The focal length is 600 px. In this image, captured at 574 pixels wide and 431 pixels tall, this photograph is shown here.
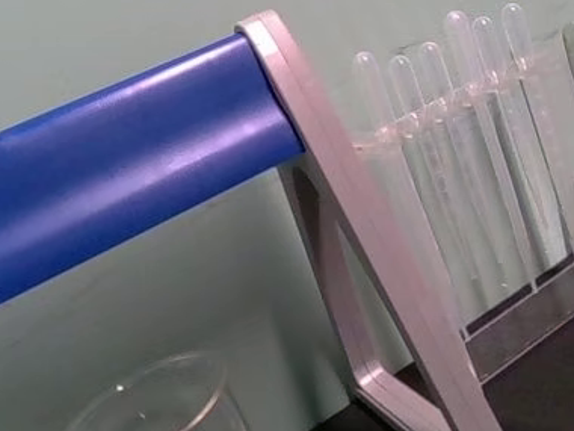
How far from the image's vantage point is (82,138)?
27.5 cm

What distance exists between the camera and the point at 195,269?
471 mm

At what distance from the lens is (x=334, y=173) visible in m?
0.307

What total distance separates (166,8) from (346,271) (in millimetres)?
240

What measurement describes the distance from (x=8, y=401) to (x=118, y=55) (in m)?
0.260

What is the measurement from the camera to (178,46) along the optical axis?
45.2 cm

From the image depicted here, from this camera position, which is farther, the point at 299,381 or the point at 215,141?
the point at 299,381

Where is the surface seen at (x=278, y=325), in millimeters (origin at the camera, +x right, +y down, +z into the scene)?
(-6, 91, 500)

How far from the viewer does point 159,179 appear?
11.15 inches

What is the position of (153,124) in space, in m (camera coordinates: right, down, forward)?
(-0.063, -0.043, 0.285)

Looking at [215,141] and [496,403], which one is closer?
[215,141]

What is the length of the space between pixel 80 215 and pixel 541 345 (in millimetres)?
366

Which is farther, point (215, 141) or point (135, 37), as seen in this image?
point (135, 37)

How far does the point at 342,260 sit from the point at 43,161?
0.221 m

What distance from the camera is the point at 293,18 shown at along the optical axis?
47.9 cm

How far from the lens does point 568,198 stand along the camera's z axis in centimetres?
54.2

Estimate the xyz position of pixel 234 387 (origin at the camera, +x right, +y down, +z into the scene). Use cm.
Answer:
(-4.2, 13.9, 49.2)

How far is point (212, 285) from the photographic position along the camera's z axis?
1.567ft

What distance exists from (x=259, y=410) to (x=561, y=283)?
0.285 metres

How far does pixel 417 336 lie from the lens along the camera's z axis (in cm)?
32.5

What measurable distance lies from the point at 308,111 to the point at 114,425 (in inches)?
8.50
